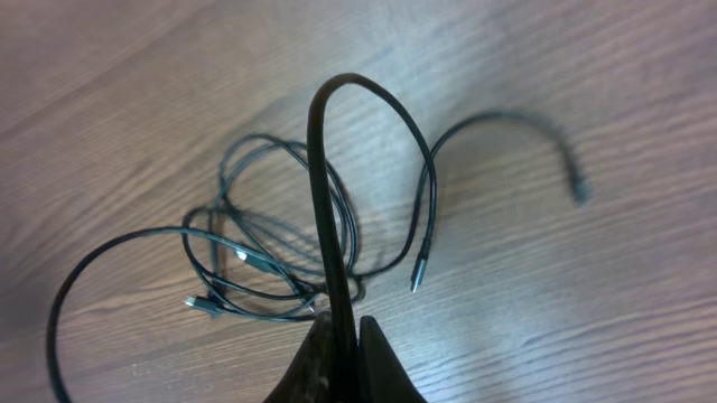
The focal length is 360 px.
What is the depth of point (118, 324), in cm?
41.2
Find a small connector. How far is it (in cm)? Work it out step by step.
Position in the image: (197, 302)
Endpoints: (187, 297), (221, 313)
Span in the image = sqrt((221 - 187)**2 + (313 - 297)**2) = 38 px
Physical span ~ 4.0 cm
Depth = focal length * physical span / span in the image = 360 * 4.0 / 38 = 37.9 cm
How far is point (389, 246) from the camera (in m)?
0.33
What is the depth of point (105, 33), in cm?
34.2
